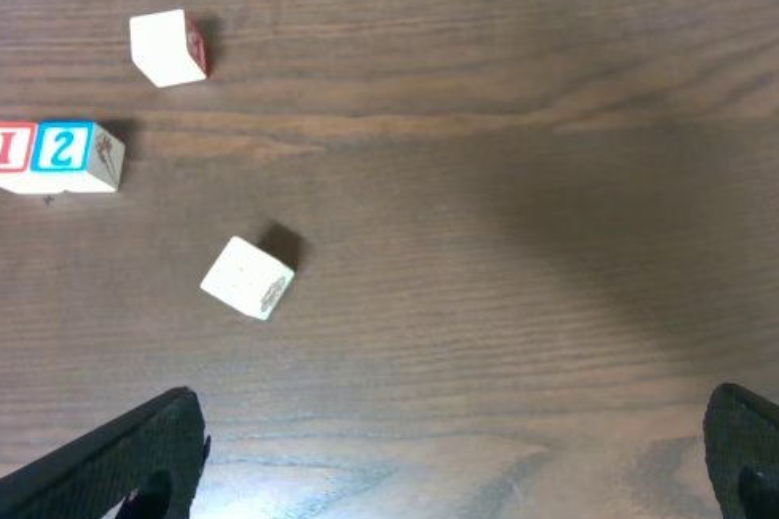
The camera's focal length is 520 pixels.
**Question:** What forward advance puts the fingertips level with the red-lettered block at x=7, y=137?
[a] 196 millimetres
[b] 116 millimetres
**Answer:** a

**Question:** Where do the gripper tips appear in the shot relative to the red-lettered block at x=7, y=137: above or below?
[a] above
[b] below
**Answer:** b

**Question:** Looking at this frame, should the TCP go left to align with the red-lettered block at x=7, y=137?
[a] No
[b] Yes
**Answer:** b

